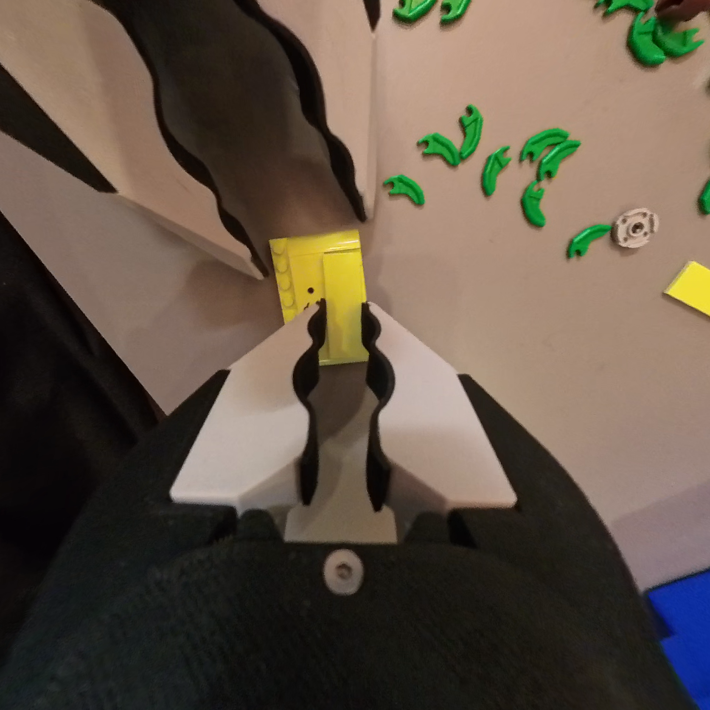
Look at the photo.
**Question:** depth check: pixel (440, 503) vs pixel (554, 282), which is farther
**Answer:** pixel (554, 282)

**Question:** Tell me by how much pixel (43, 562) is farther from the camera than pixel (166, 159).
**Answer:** 9 centimetres

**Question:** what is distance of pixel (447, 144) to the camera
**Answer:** 14 centimetres

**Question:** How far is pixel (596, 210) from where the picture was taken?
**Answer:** 15 centimetres

